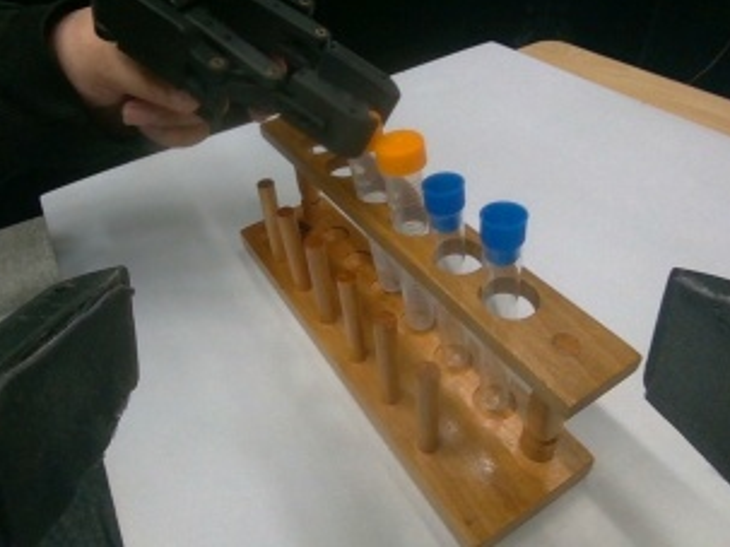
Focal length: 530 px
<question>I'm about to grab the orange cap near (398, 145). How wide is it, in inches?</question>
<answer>0.8 in</answer>
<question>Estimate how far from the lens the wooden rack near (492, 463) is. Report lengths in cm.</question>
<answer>22.5 cm</answer>
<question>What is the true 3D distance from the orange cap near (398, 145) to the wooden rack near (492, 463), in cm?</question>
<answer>14.1 cm</answer>
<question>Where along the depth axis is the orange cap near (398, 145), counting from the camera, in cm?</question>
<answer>21.4 cm</answer>
